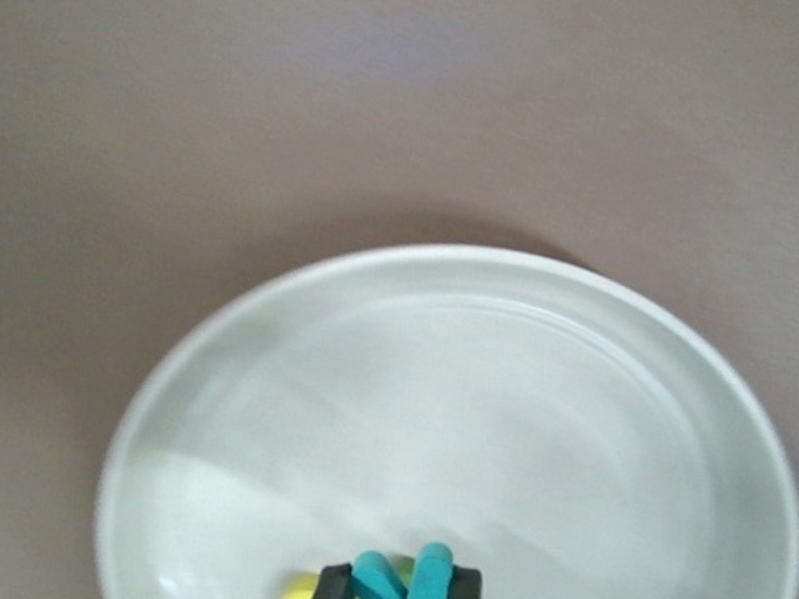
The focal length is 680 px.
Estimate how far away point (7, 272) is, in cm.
18.9
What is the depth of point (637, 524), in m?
0.209
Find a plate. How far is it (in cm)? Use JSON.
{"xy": [496, 404], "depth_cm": 19.7}
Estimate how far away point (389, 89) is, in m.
0.171
